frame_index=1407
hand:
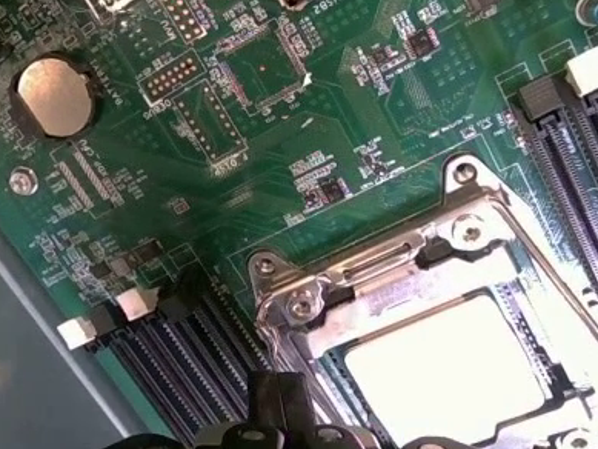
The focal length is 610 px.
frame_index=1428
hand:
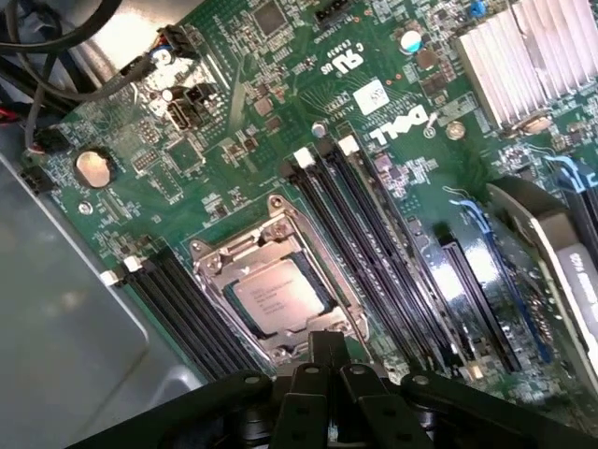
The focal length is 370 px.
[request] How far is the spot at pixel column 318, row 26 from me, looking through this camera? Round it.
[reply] About 16 centimetres.
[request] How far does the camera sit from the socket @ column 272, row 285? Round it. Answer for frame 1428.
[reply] About 21 centimetres.
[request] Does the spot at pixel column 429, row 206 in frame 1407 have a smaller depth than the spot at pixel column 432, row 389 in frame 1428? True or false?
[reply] False.
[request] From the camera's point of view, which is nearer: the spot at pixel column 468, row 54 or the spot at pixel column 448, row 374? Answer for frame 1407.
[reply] The spot at pixel column 468, row 54.
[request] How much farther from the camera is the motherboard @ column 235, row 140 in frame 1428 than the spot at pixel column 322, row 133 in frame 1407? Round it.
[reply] 4 centimetres.
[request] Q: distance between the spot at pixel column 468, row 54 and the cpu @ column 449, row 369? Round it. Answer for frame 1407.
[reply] About 8 centimetres.
